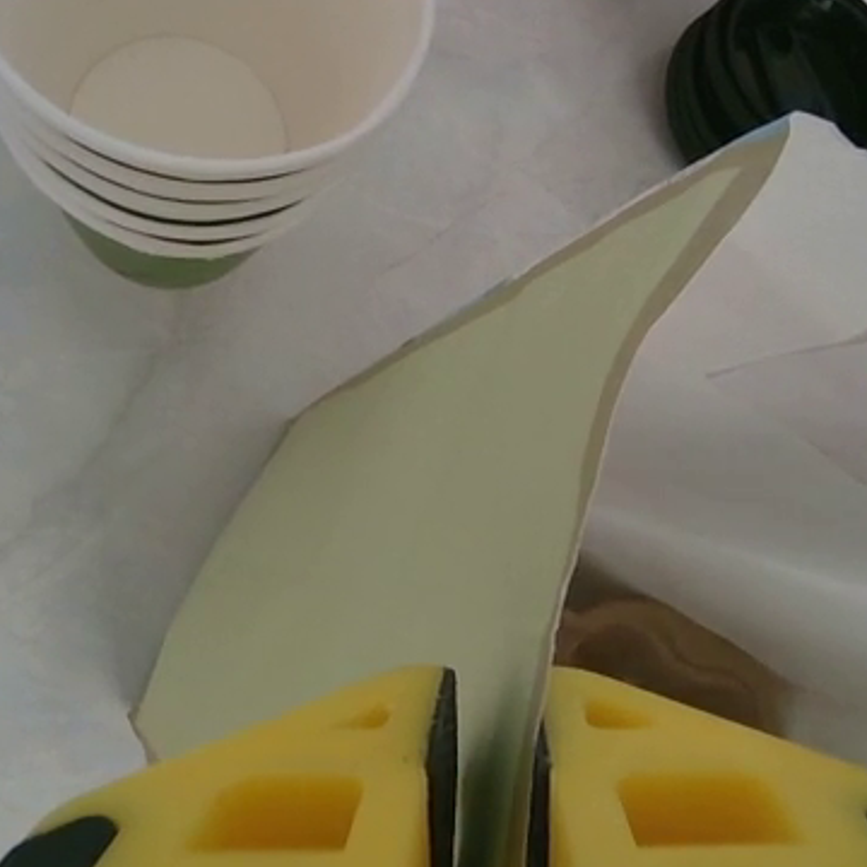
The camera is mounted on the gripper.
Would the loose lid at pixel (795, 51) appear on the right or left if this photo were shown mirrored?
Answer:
Left
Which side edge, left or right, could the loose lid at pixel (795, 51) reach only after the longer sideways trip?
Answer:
Left
